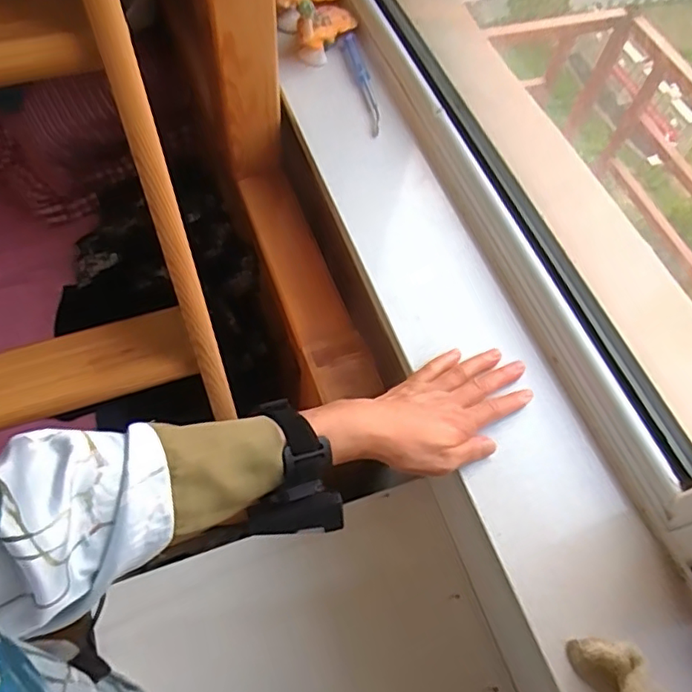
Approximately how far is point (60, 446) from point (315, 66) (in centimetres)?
57.0

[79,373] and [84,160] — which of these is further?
[84,160]

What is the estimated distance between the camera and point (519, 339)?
0.57 metres

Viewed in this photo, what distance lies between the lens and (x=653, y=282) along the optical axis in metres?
0.67

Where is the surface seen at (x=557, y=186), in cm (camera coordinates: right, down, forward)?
(25.2, -18.9, 69.2)

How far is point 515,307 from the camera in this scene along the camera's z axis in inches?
22.99

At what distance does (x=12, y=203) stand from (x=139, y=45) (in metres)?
0.43

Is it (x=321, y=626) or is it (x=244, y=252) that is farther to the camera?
(x=244, y=252)

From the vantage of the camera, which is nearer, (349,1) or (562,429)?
(562,429)

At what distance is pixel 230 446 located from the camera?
38.3 centimetres

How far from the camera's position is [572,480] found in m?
0.51

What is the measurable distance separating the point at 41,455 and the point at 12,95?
37.43 inches

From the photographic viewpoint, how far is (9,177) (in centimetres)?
114.7

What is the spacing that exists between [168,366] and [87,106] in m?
0.78

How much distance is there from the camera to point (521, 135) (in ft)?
2.30

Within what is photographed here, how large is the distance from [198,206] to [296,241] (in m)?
0.46

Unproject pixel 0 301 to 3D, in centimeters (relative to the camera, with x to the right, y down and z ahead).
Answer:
(-65.9, -8.6, 111.2)

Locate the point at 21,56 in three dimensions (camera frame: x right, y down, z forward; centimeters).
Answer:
(-21.5, -19.2, 38.8)

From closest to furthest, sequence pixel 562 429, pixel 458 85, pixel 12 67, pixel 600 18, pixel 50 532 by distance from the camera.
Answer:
pixel 50 532 → pixel 12 67 → pixel 562 429 → pixel 458 85 → pixel 600 18

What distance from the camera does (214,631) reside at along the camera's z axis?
0.62 metres

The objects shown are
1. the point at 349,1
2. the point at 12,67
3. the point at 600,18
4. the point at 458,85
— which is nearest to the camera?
the point at 12,67

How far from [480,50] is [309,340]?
474 mm

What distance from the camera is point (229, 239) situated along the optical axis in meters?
1.06
